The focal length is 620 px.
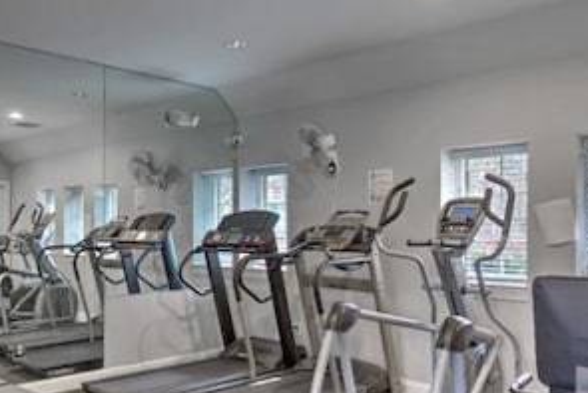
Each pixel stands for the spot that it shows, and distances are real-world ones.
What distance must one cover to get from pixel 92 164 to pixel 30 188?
62 cm

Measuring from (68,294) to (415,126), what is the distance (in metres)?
3.83

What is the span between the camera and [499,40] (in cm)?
465

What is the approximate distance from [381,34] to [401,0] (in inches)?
25.1

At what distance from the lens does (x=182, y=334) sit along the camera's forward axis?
18.9 ft

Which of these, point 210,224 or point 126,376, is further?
point 210,224

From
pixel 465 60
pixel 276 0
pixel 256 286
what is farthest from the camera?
pixel 256 286

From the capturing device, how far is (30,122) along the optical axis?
220 inches

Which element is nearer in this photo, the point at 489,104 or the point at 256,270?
the point at 489,104

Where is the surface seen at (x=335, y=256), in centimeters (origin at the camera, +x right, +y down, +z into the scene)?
(28, 45, 464)

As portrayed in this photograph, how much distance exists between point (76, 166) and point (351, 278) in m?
2.72

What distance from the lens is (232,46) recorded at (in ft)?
16.4

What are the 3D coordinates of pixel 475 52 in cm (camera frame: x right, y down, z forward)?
(123, -99, 482)

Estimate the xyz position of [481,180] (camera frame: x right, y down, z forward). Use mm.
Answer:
(1389, -101, 5138)

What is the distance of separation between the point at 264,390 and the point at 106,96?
301 centimetres

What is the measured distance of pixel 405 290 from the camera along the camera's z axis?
5255 millimetres

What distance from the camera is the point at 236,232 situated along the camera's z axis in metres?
5.15

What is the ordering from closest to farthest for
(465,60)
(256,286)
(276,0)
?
(276,0) → (465,60) → (256,286)

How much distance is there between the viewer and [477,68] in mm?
4952

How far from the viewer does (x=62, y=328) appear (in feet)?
19.7

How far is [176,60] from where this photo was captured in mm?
5359

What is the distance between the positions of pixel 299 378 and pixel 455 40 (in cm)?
271

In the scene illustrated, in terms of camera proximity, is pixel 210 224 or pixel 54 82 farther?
pixel 210 224
